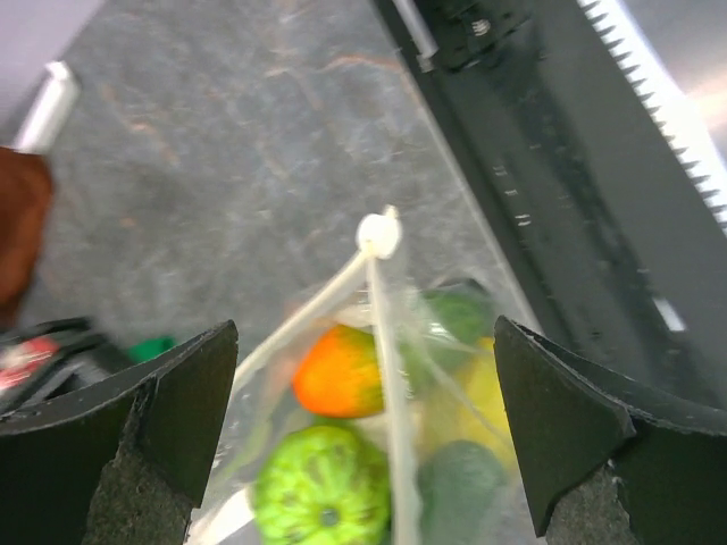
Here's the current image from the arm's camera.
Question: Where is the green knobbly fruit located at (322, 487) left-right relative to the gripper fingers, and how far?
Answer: 2.2 cm to the left.

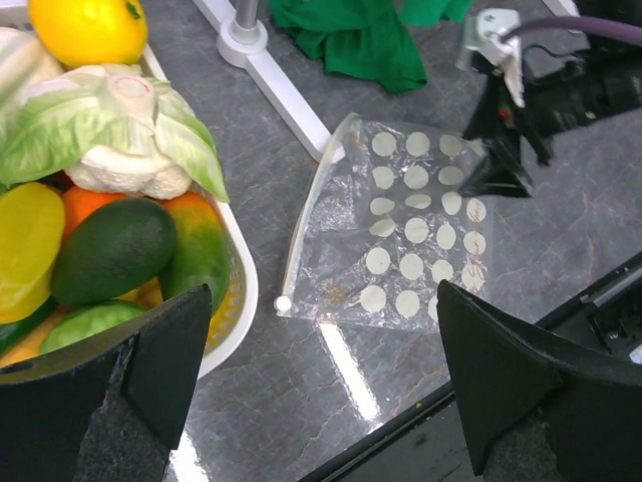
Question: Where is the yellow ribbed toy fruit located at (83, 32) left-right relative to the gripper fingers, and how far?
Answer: 17.8 cm to the left.

